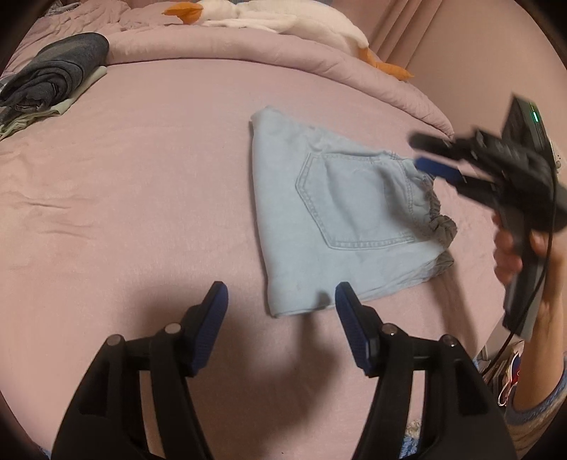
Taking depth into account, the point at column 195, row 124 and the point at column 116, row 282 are 7.5 inches apart.
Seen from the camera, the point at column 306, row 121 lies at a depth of 11.6 inches.
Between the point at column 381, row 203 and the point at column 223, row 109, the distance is 9.0 inches.
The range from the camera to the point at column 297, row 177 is 7.1 inches.
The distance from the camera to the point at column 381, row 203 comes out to 7.6 inches.
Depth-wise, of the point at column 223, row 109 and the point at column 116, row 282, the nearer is the point at column 116, row 282.
